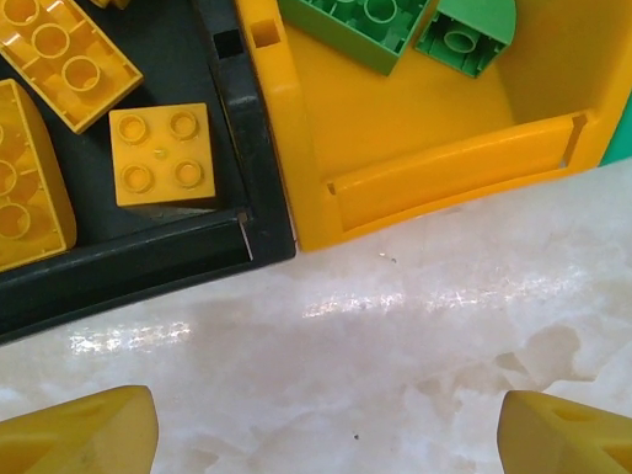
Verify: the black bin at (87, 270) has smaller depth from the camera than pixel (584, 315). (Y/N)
Y
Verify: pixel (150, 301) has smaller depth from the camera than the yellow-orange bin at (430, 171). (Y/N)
N
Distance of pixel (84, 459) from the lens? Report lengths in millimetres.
approximately 69 mm
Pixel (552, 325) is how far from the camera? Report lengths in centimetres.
approximately 21.0 cm
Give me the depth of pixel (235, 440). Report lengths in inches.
approximately 7.6 in
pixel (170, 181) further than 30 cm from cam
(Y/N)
N
